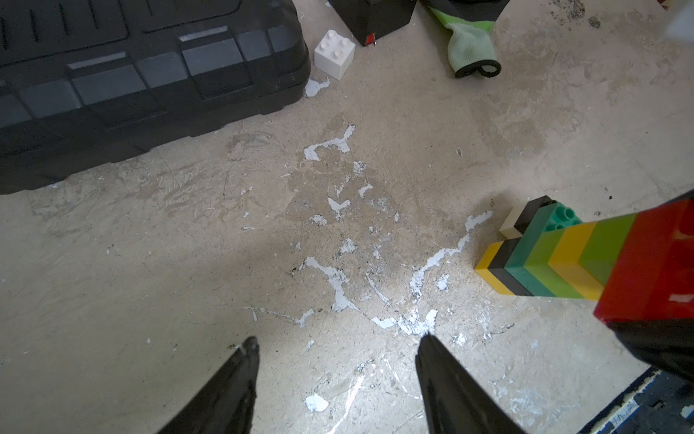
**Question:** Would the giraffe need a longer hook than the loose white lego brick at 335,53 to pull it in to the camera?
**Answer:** no

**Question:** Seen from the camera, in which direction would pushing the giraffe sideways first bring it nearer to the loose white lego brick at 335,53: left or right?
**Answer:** left

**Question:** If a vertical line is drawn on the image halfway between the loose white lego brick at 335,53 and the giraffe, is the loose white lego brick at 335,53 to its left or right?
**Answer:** left

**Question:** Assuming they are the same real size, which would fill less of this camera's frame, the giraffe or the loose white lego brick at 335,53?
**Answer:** the loose white lego brick

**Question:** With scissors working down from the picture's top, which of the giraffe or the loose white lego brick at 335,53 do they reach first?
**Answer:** the loose white lego brick

